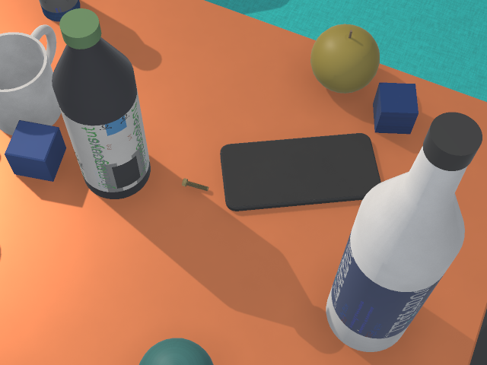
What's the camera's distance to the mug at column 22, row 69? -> 77.7 cm
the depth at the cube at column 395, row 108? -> 74.2 cm
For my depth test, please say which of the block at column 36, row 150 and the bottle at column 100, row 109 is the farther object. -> the block
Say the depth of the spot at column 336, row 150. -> 75.0 cm
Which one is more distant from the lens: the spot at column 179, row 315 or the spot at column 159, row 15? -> the spot at column 159, row 15
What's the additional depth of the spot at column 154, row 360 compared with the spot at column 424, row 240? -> 11.0 cm
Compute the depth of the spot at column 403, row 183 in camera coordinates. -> 46.8 cm
